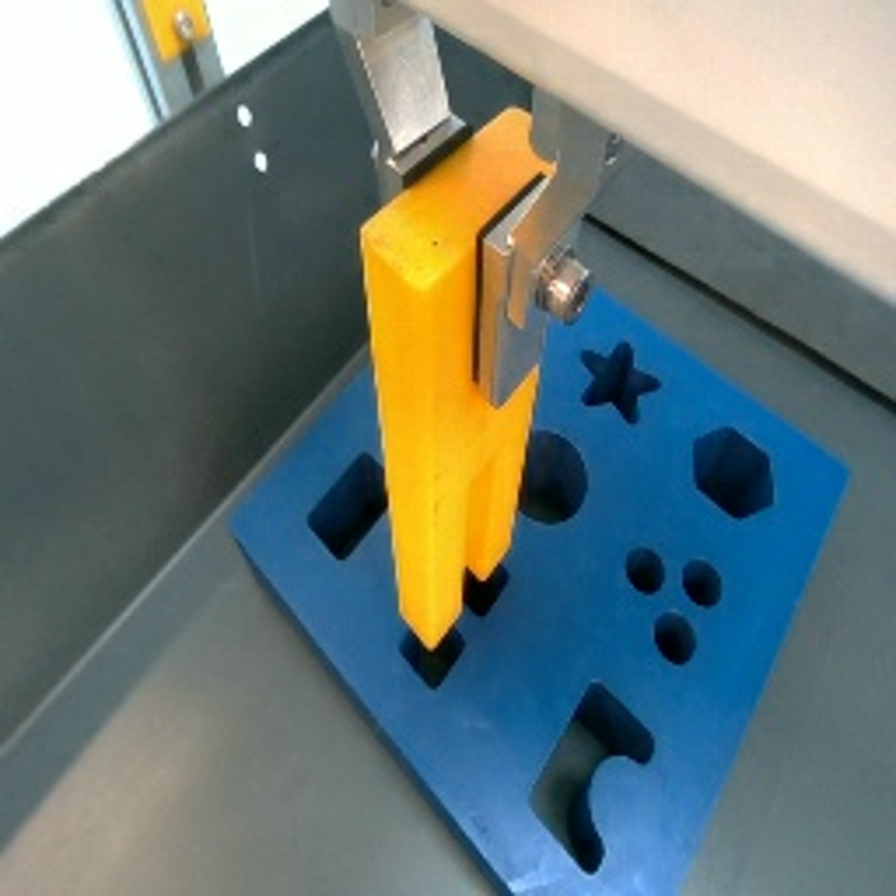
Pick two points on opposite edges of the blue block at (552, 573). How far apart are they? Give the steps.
True size ≈ 22.5 cm
Edges: (410, 764), (706, 369)
Size in the image = √((706 - 410)² + (764 - 369)²) = 494 px
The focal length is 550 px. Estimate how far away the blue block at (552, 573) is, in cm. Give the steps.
Depth = focal length · true size / size in the image = 550 · 22.5 / 494 = 25.1 cm
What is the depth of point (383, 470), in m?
0.293
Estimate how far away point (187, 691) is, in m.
0.286
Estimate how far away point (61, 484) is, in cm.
26.4
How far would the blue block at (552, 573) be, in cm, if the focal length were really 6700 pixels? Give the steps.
Depth = focal length · true size / size in the image = 6700 · 22.5 / 494 = 305.2 cm
